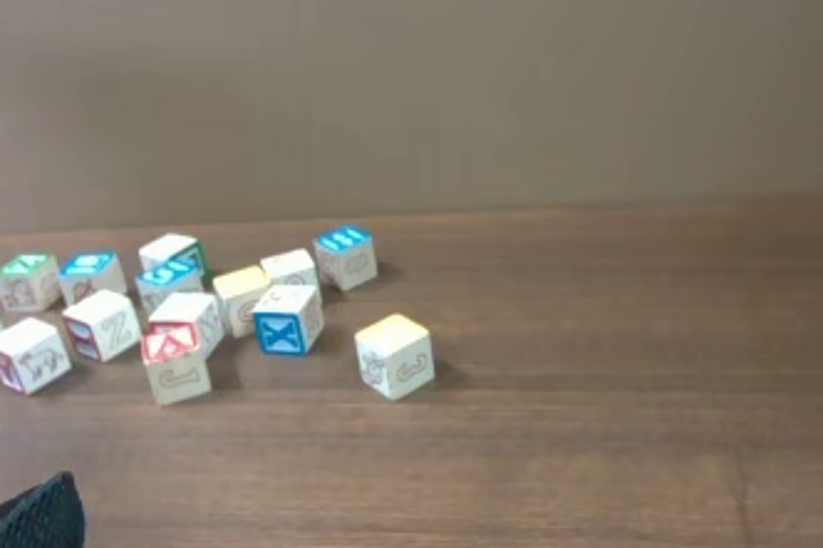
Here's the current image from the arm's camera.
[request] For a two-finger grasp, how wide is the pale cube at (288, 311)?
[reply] 39 mm
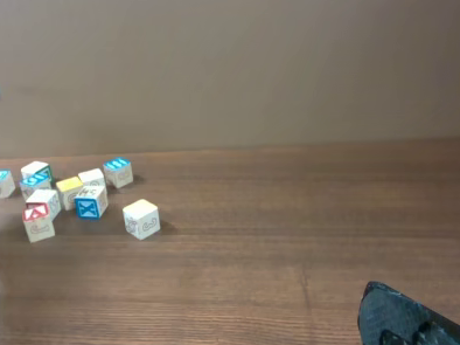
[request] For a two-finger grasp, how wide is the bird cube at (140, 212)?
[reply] 39 mm
